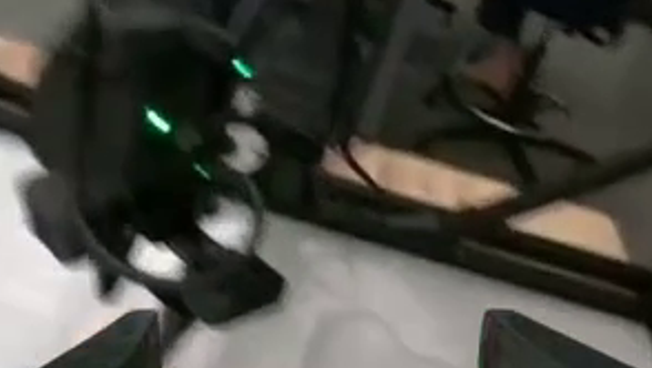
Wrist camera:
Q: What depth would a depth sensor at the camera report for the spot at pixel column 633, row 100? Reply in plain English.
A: It's 3.60m away.
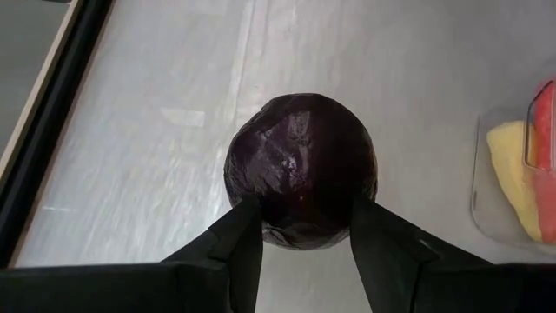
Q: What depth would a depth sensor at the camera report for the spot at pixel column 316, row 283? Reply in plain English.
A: It's 0.25m away.
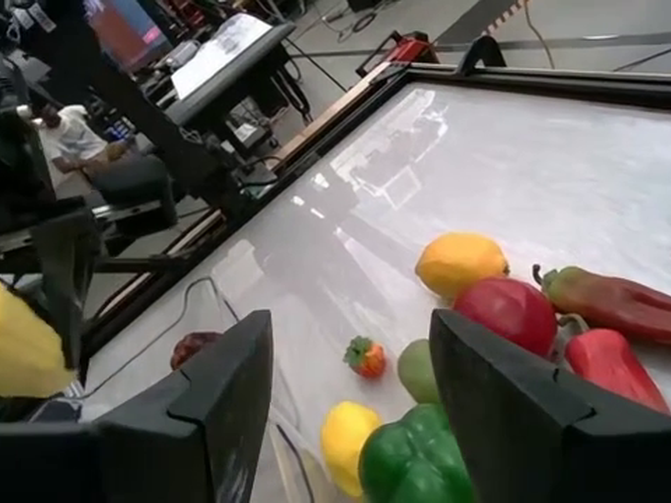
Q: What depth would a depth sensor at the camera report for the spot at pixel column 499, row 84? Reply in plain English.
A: It's 0.62m away.
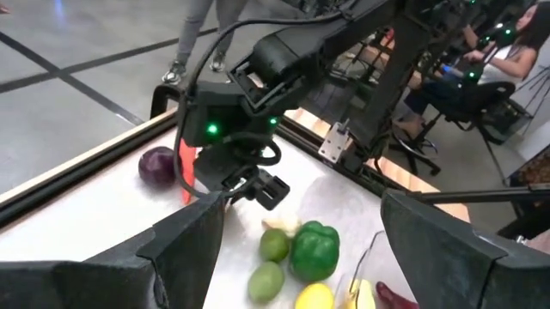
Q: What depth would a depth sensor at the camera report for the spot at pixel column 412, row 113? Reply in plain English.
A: It's 2.74m away.
